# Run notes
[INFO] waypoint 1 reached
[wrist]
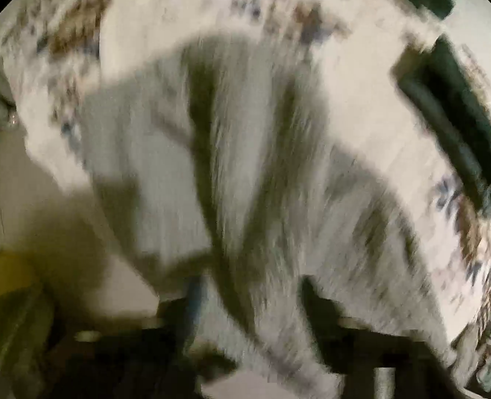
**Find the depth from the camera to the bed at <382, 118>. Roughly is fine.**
About 27 cm

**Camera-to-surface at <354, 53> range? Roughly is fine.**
About 28 cm

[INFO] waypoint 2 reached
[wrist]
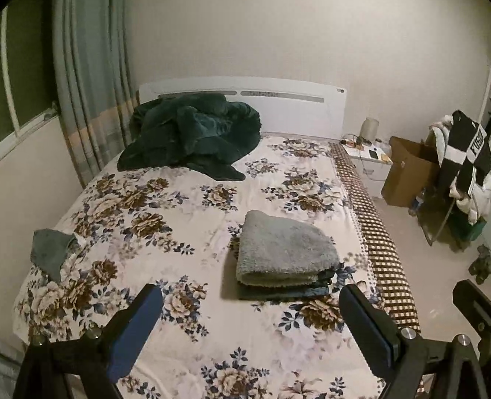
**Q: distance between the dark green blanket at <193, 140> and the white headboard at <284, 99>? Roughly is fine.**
About 97 cm

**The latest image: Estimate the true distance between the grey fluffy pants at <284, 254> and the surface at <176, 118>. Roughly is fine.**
About 118 cm

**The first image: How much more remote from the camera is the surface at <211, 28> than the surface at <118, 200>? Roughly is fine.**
About 3 cm

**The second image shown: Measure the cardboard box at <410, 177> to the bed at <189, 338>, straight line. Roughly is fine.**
About 219 cm

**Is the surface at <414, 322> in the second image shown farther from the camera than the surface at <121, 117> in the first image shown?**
Yes

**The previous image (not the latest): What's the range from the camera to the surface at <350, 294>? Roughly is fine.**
About 23 cm

